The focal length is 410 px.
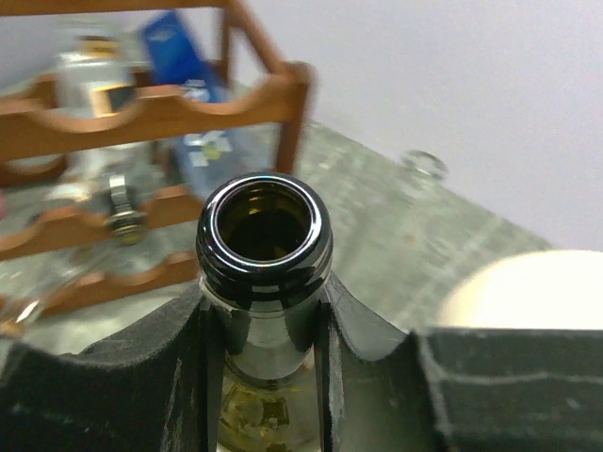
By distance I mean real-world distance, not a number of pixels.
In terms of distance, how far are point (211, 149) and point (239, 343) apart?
0.900 ft

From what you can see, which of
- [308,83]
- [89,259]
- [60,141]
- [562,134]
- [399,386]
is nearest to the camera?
[399,386]

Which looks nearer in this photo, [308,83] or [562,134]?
[308,83]

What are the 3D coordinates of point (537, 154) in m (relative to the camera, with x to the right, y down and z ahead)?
(0.328, -0.099, 0.573)

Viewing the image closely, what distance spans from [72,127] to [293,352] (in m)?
0.253

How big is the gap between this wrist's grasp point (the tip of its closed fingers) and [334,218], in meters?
0.449

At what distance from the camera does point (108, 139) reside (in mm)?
295

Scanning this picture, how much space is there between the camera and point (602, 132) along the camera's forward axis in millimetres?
515

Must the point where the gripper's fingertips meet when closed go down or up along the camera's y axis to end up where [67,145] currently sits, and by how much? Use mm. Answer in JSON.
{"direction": "up", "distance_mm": 75}

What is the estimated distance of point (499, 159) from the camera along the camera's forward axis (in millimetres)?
606

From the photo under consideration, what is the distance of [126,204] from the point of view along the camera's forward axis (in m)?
0.353

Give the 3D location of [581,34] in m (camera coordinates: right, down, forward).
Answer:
(0.317, -0.217, 0.466)

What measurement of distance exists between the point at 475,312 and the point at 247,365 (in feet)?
0.826

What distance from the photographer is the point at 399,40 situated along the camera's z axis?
0.577 meters

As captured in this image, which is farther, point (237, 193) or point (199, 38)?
point (199, 38)

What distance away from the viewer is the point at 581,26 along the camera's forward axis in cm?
46.2

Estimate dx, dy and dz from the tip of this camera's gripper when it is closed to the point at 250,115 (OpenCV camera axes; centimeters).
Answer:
(-3.2, -10.8, 18.2)

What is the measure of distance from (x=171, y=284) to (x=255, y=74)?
44.6cm

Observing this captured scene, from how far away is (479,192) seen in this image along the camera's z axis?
65.5 centimetres

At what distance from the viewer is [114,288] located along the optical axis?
0.444m

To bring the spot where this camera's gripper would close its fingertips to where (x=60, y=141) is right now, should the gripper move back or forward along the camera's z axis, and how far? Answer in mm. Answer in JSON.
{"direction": "forward", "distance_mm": 131}

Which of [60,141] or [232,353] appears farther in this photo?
[60,141]

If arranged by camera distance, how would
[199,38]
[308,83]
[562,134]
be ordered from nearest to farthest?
1. [308,83]
2. [562,134]
3. [199,38]

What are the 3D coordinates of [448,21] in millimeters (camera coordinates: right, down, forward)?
(190, -264, 528)

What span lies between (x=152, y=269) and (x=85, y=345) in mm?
103

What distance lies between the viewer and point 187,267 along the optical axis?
46.7 cm
